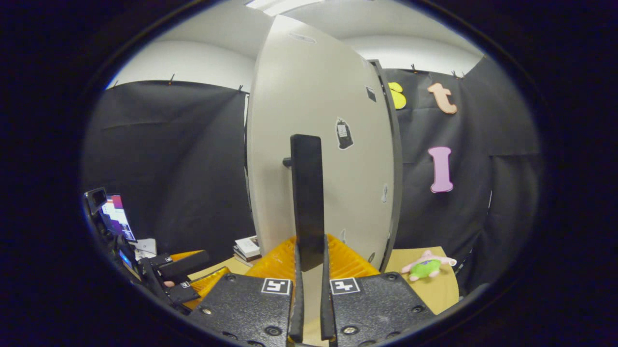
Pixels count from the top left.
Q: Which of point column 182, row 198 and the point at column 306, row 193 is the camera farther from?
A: point column 182, row 198
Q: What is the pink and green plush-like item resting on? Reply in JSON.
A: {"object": "pink and green plush-like item", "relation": "on", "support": "yellowish tabletop"}
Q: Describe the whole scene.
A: A fisheye view shows a black gripper with orange parts in front of a large, pale upright panel that looks like a door. Dark cloth hangs on both sides, with colorful letters on the right. A yellowish tabletop holds a pink and green plush-like item, and a lit screen is visible at the left.
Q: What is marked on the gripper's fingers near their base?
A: Each side has a square black-and-white marker on it.
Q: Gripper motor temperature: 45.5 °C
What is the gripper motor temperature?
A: The gripper motor temperature is 45.5 °C.
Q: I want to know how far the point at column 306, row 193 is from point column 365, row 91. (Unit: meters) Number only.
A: 0.290
